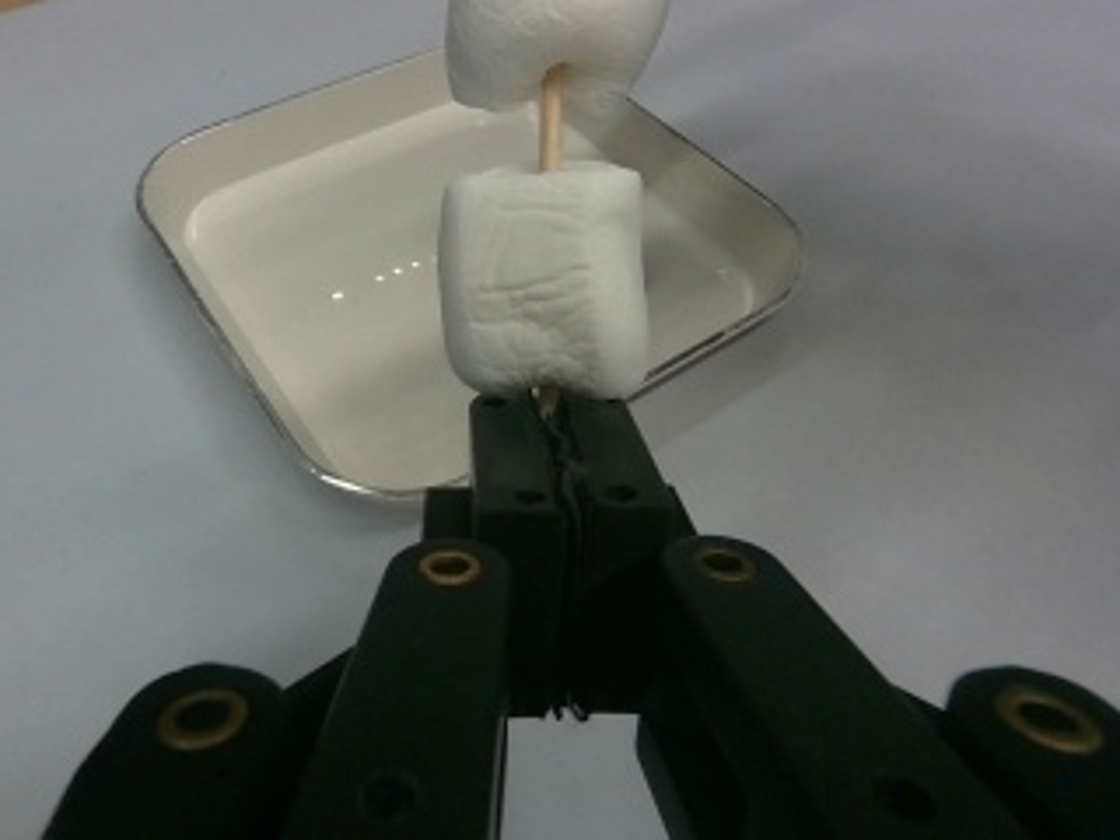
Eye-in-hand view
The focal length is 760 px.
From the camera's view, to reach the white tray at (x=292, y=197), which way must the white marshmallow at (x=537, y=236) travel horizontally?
left
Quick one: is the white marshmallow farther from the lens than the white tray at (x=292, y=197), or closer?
closer
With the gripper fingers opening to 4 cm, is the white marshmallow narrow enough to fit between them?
yes
